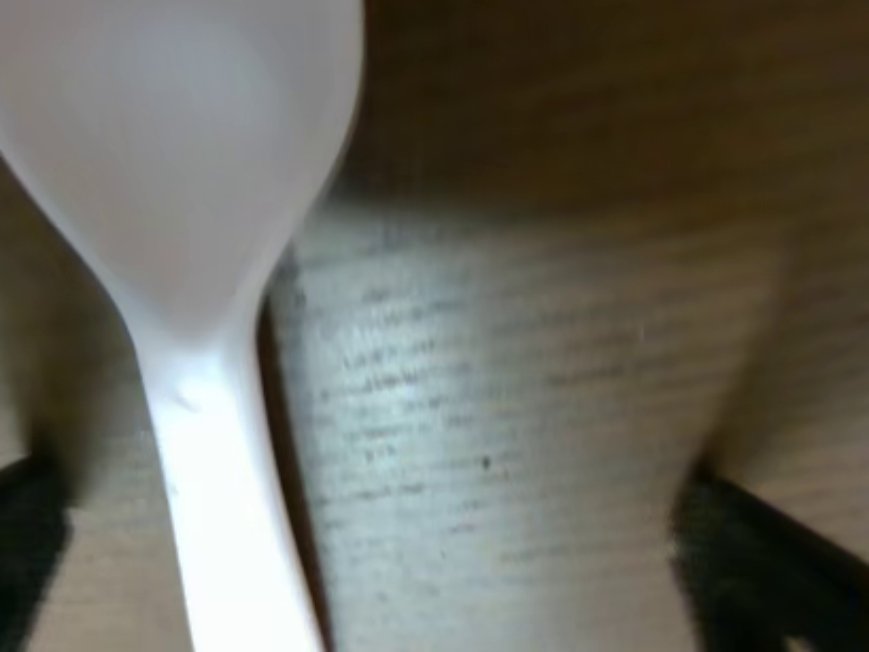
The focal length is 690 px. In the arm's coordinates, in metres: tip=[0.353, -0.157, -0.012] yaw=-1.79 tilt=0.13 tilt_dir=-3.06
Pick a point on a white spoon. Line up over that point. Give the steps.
White spoon: at (151, 5)
Going straight down, the gripper lands at: (363, 509)
Error right in the picture ≈ -0.016 m
Error up in the picture ≈ 0.069 m
Picture right, in the arm's axes = (cos(yaw), sin(yaw)) = (cos(-1.79), sin(-1.79)) = (-0.217, -0.976)
Picture up, in the arm's axes = (-sin(yaw), cos(yaw)) = (0.976, -0.217)
Move = error right · picture right + error up · picture up = -0.016 · (-0.217, -0.976) + 0.069 · (0.976, -0.217) = (0.071, 0.001) m
Goal = tip + move = (0.353, -0.157) + (0.071, 0.001) = (0.424, -0.156) m
Distance to move = √(0.071² + 0.001²) = 0.071 m
Lined up already (within 0.02 m)? 0.071 ≥ 0.02, so no
